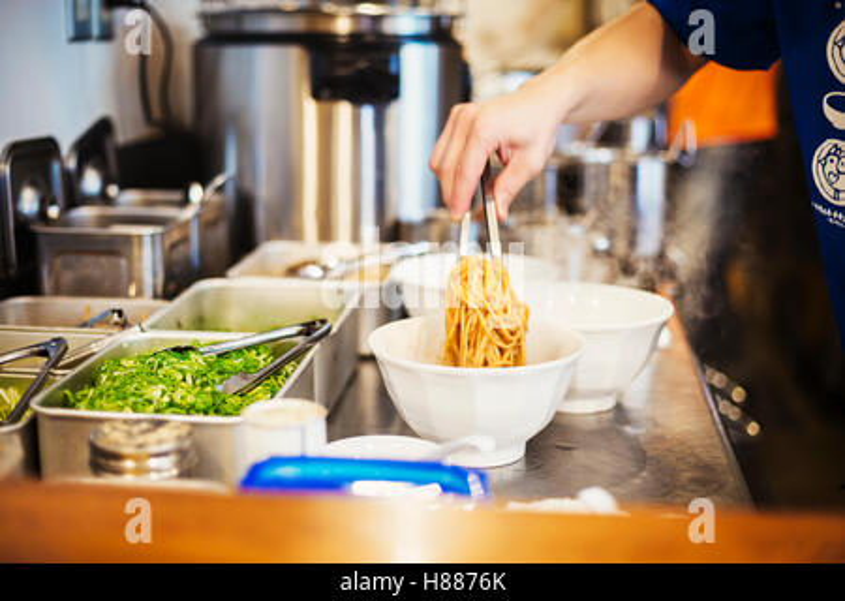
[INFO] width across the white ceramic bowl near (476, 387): 155 mm
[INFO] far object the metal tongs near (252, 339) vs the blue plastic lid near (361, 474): the metal tongs
